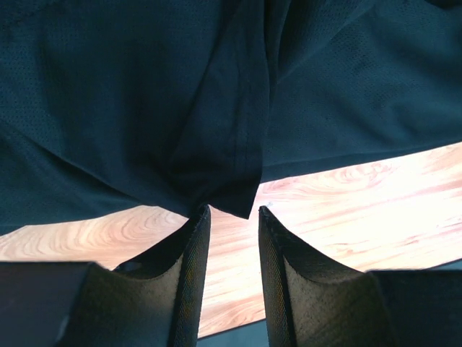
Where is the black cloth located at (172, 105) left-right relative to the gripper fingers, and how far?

31 mm to the left, roughly.

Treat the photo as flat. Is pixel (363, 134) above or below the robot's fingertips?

Pixel (363, 134) appears above the robot's fingertips in the photo.

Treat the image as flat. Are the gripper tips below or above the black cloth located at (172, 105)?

The gripper tips appear below the black cloth located at (172, 105) in the image.

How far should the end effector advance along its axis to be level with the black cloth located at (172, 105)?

36 mm.

